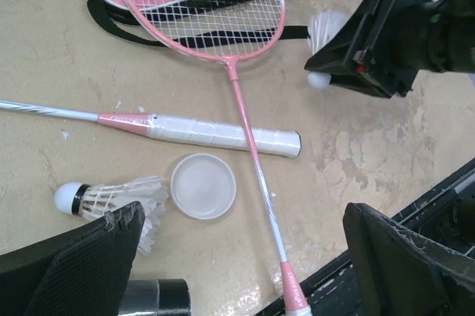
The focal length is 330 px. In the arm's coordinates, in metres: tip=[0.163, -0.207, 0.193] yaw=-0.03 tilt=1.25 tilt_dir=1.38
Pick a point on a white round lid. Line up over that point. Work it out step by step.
White round lid: at (203, 181)
Going straight down, the gripper lands at: (170, 249)
Error right in the image ≈ 0.024 m
Error up in the image ≈ 0.068 m
Image right, in the arm's axes = (cos(yaw), sin(yaw)) = (cos(-0.03), sin(-0.03)) = (1.000, -0.030)
Image up, in the arm's axes = (-sin(yaw), cos(yaw)) = (0.030, 1.000)
Move = error right × image right + error up × image up = 0.024 × (1.000, -0.030) + 0.068 × (0.030, 1.000) = (0.026, 0.067) m
Goal = tip + move = (0.163, -0.207) + (0.026, 0.067) = (0.189, -0.140) m
Length of the move = √(0.026² + 0.067²) = 0.072 m
Lined up already (within 0.02 m)? 0.072 ≥ 0.02, so no
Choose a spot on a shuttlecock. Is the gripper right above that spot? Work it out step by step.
Shuttlecock: at (85, 200)
Going straight down, the gripper lands at: (170, 249)
Error right in the image ≈ -0.075 m
Error up in the image ≈ 0.030 m
Image right, in the arm's axes = (cos(yaw), sin(yaw)) = (cos(-0.03), sin(-0.03)) = (1.000, -0.030)
Image up, in the arm's axes = (-sin(yaw), cos(yaw)) = (0.030, 1.000)
Move = error right × image right + error up × image up = -0.075 × (1.000, -0.030) + 0.030 × (0.030, 1.000) = (-0.074, 0.032) m
Goal = tip + move = (0.163, -0.207) + (-0.074, 0.032) = (0.089, -0.175) m
Length of the move = √((-0.074)² + 0.032²) = 0.081 m
Lined up (within 0.02 m)? 0.081 ≥ 0.02, so no
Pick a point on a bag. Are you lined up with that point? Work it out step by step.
Bag: at (108, 8)
Going straight down, the gripper lands at: (170, 249)
Error right in the image ≈ -0.093 m
Error up in the image ≈ 0.226 m
Image right, in the arm's axes = (cos(yaw), sin(yaw)) = (cos(-0.03), sin(-0.03)) = (1.000, -0.030)
Image up, in the arm's axes = (-sin(yaw), cos(yaw)) = (0.030, 1.000)
Move = error right × image right + error up × image up = -0.093 × (1.000, -0.030) + 0.226 × (0.030, 1.000) = (-0.086, 0.229) m
Goal = tip + move = (0.163, -0.207) + (-0.086, 0.229) = (0.077, 0.022) m
Length of the move = √((-0.086)² + 0.229²) = 0.245 m
Lined up (within 0.02 m)? 0.245 ≥ 0.02, so no
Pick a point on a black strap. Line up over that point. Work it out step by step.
Black strap: at (214, 38)
Going straight down, the gripper lands at: (170, 249)
Error right in the image ≈ 0.020 m
Error up in the image ≈ 0.237 m
Image right, in the arm's axes = (cos(yaw), sin(yaw)) = (cos(-0.03), sin(-0.03)) = (1.000, -0.030)
Image up, in the arm's axes = (-sin(yaw), cos(yaw)) = (0.030, 1.000)
Move = error right × image right + error up × image up = 0.020 × (1.000, -0.030) + 0.237 × (0.030, 1.000) = (0.027, 0.236) m
Goal = tip + move = (0.163, -0.207) + (0.027, 0.236) = (0.190, 0.029) m
Length of the move = √(0.027² + 0.236²) = 0.238 m
Lined up already (within 0.02 m)? 0.238 ≥ 0.02, so no
